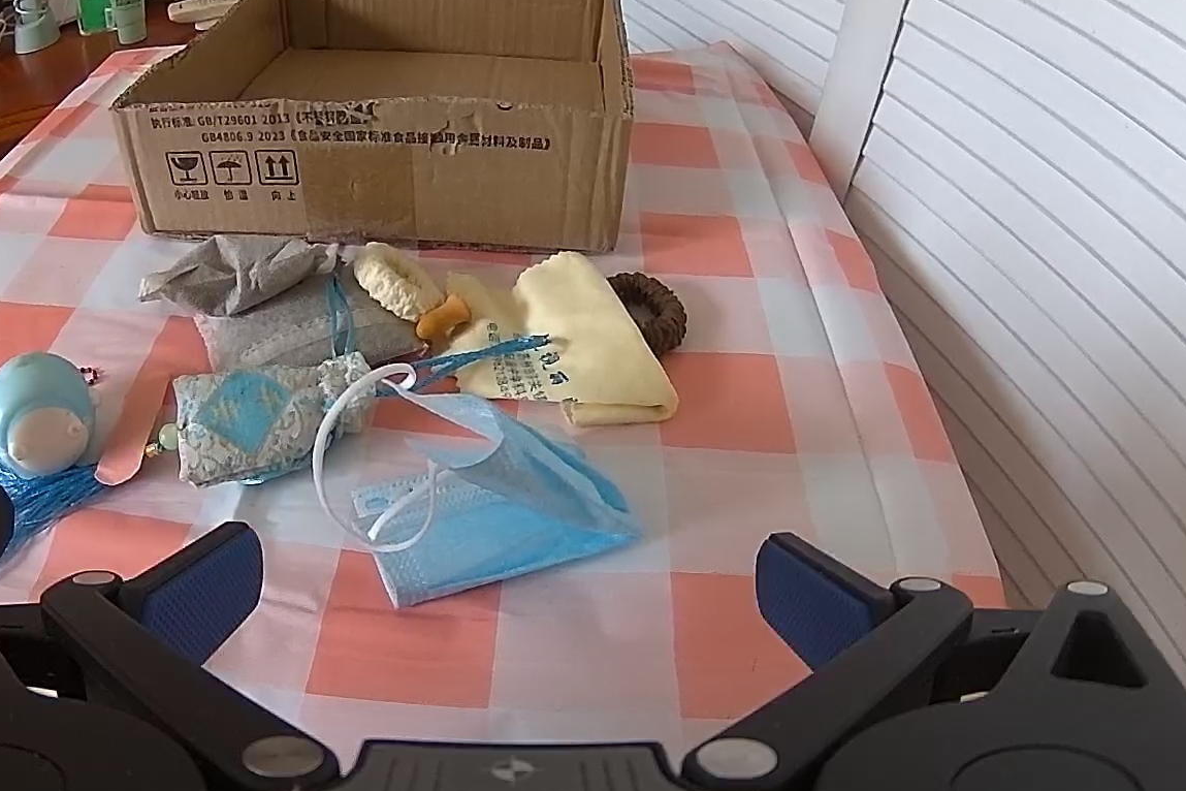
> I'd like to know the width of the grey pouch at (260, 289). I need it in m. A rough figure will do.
0.03 m.
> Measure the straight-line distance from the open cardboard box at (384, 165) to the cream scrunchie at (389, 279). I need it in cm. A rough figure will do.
6 cm.
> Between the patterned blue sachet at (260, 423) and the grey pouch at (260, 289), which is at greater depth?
The grey pouch.
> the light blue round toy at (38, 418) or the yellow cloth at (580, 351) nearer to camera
The light blue round toy.
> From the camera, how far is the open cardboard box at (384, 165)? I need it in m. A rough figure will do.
0.35 m.
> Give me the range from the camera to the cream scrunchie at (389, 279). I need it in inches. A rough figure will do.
13 in.
